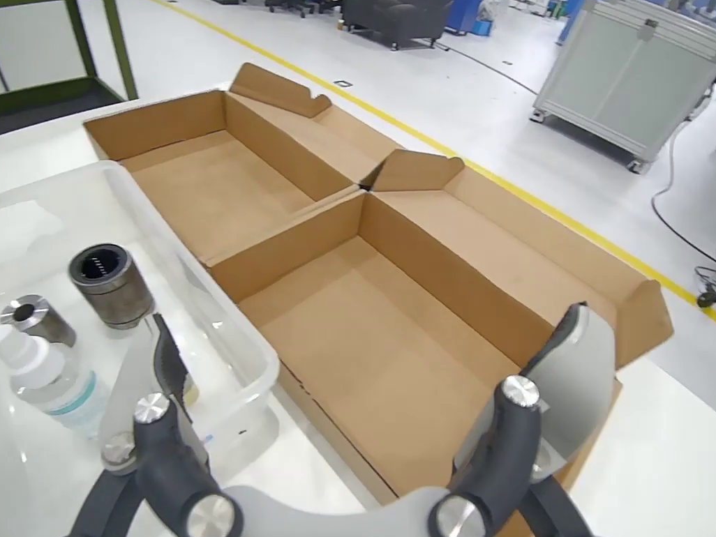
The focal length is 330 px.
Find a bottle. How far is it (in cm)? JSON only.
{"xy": [47, 374], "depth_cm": 19.7}
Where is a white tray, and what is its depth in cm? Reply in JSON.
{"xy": [3, 475], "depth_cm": 23.9}
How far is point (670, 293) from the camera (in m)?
1.50
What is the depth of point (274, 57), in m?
2.63
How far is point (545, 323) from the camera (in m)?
0.32
